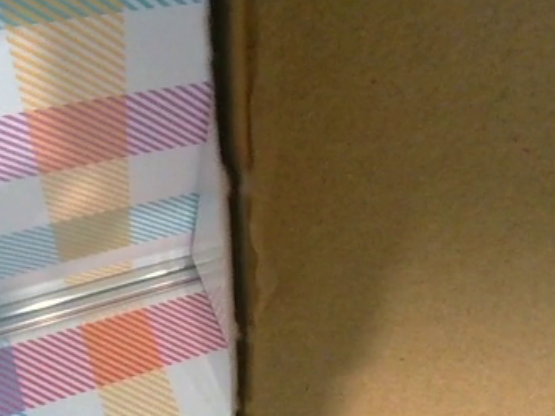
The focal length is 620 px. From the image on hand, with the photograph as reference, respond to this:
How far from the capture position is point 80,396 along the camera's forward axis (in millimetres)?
734

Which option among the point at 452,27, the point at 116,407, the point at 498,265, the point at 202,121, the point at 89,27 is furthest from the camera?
the point at 116,407

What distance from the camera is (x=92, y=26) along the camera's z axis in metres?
0.469

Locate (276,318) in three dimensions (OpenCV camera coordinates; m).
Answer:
(0.000, 0.017, 0.094)

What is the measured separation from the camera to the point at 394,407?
0.110 meters

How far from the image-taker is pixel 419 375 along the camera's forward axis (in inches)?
4.18

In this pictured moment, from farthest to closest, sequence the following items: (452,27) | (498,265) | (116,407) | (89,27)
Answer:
1. (116,407)
2. (89,27)
3. (498,265)
4. (452,27)

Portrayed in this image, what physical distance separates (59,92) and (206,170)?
7.64 inches

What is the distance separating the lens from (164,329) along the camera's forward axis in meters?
0.803

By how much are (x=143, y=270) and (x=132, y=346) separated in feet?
0.329

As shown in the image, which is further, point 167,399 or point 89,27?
point 167,399

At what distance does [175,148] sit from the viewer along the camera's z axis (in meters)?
0.631

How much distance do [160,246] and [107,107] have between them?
278 millimetres

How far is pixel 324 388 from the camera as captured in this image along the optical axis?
0.343 feet

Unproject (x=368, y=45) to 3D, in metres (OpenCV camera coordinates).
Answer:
(0.010, -0.018, 0.072)

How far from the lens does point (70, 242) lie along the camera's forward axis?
0.695m

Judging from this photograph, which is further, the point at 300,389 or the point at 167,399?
the point at 167,399

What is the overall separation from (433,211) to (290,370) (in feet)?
0.115

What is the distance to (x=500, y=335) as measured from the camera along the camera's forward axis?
4.05 inches

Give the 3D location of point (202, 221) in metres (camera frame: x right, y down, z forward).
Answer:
(-0.088, 0.016, 0.720)

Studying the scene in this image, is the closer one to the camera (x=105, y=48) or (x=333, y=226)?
(x=333, y=226)

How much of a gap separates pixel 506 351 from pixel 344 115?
0.178ft

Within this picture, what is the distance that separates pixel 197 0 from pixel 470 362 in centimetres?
43.7
